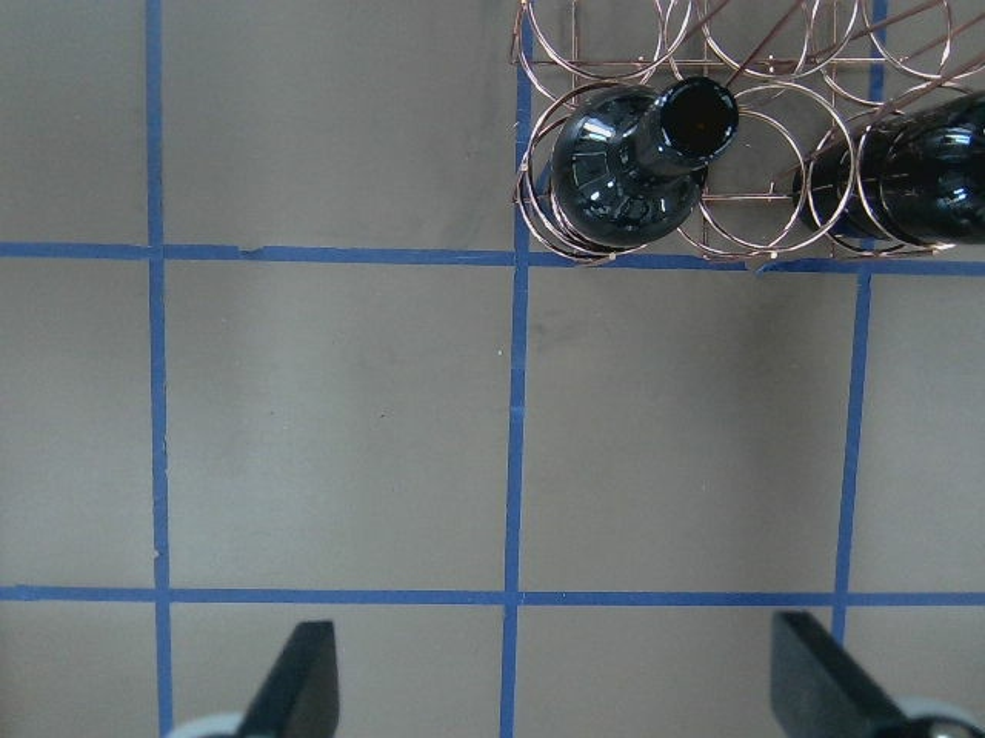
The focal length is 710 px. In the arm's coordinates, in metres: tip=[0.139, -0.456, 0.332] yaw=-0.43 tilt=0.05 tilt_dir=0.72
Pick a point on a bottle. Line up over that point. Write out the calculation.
Bottle: pixel (921, 165)
Where the gripper would land: (505, 431)
Offset right in the image ≈ 0.198 m
Offset up in the image ≈ 0.145 m
Image right, in the arm's axes = (cos(yaw), sin(yaw)) = (cos(-0.43), sin(-0.43)) = (0.909, -0.417)
Image up, in the arm's axes = (-sin(yaw), cos(yaw)) = (0.417, 0.909)
Move = offset right * image right + offset up * image up = 0.198 * (0.909, -0.417) + 0.145 * (0.417, 0.909) = (0.240, 0.049) m
Target = tip + move = (0.139, -0.456) + (0.240, 0.049) = (0.379, -0.407) m
Distance to move = sqrt(0.240^2 + 0.049^2) = 0.245 m
Lined up to begin with (within 0.02 m)? 0.245 >= 0.02, so no
